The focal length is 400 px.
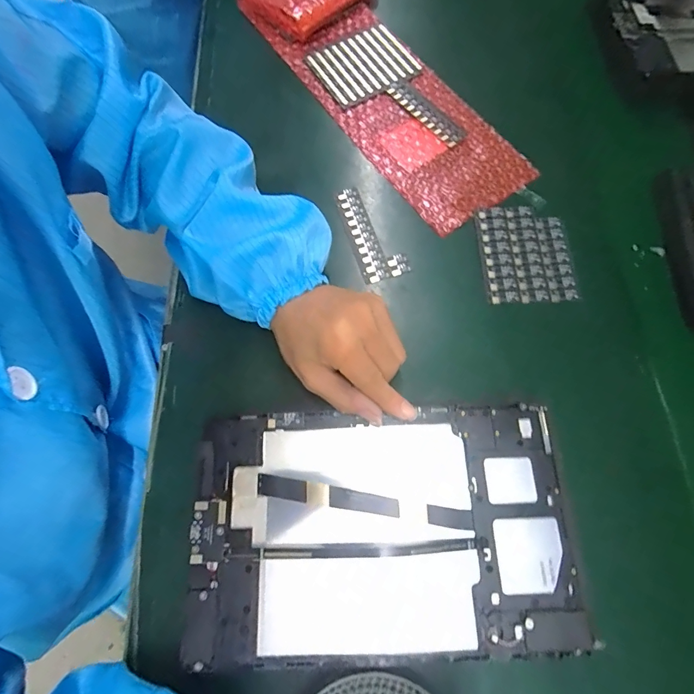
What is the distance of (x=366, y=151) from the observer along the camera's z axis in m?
0.39

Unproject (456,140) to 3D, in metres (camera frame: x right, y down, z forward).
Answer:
(0.105, -0.198, 0.384)

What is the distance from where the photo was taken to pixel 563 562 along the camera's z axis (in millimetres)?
249

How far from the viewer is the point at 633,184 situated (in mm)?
383

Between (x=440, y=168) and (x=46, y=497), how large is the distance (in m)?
0.40

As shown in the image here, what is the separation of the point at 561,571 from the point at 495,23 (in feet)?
2.21

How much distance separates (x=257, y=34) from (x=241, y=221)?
31.5 centimetres

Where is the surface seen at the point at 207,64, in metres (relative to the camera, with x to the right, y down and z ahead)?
(-0.152, -0.307, 0.433)

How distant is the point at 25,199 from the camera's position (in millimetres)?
221

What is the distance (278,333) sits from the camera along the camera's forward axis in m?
0.29

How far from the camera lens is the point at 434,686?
0.23m

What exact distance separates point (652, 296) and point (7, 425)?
0.47m

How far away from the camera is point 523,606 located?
0.787 feet

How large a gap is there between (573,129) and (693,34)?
153 millimetres

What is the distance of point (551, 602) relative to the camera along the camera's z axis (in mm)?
241

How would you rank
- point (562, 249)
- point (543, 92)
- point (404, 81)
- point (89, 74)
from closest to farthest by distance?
point (89, 74), point (562, 249), point (404, 81), point (543, 92)

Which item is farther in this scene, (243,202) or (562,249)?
(562,249)

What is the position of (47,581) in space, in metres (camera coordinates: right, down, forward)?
(-0.197, 0.154, 0.262)

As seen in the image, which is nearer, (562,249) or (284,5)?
(562,249)

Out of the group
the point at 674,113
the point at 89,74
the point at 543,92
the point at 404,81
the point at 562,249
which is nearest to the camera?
the point at 89,74

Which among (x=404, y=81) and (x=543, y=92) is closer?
(x=404, y=81)

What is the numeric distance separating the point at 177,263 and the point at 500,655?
0.36 meters

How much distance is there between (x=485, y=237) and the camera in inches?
13.77
